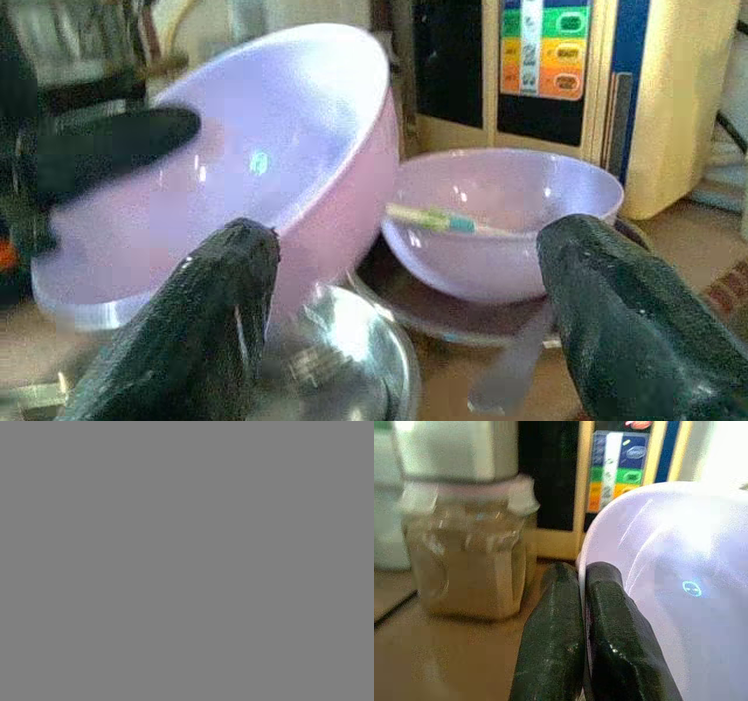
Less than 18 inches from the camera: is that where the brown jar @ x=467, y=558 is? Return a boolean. True
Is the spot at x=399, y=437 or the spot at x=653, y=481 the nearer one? In this photo, of the spot at x=399, y=437 and the spot at x=653, y=481, the one closer to the camera is the spot at x=399, y=437.
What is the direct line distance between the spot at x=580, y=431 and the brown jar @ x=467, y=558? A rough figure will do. The estimated distance from the brown jar @ x=467, y=558 to the spot at x=580, y=431 is 8 inches.
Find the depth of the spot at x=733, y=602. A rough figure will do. The camera sees the spot at x=733, y=602 at a depth of 5 inches.
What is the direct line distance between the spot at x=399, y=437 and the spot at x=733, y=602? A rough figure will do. The spot at x=399, y=437 and the spot at x=733, y=602 sit about 10 inches from each other.
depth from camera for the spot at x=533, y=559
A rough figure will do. The range from the camera to the spot at x=533, y=559 is 12 inches.
